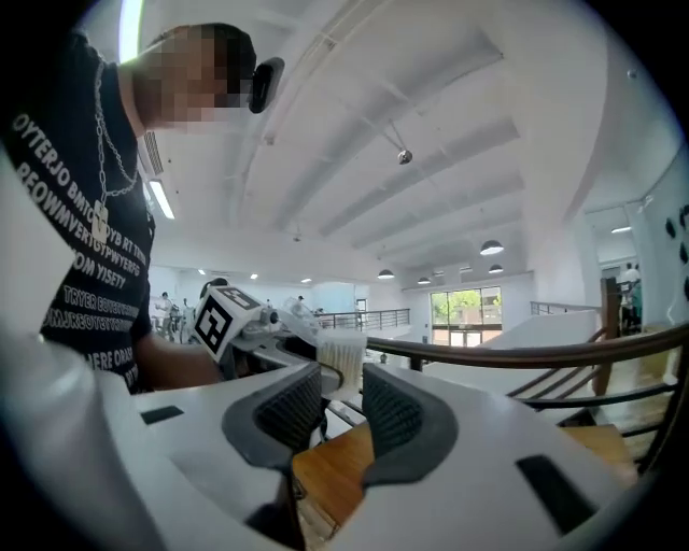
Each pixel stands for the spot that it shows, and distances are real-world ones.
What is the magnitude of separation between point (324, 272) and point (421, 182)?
12.169ft

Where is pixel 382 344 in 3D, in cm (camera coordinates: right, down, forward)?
(22.7, 37.1, 90.9)

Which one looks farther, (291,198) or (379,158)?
(291,198)

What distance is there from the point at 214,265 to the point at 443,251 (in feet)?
23.853

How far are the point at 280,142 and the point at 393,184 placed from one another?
2319mm

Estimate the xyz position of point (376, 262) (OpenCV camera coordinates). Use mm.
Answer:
(1217, -738, 6039)

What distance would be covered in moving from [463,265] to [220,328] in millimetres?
7080

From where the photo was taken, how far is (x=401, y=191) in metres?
3.043

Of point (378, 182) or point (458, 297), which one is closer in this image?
point (378, 182)

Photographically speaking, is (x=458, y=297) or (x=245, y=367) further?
(x=458, y=297)

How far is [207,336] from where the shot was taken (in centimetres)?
15.2

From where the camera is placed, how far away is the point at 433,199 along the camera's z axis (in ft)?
11.102

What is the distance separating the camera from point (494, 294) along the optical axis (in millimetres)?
4878

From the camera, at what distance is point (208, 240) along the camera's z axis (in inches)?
146.51

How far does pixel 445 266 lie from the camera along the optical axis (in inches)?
222.12

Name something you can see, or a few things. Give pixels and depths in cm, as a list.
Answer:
- container (342,362): 15.1 cm

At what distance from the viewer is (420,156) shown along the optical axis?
2316 mm

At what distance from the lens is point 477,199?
2.952m
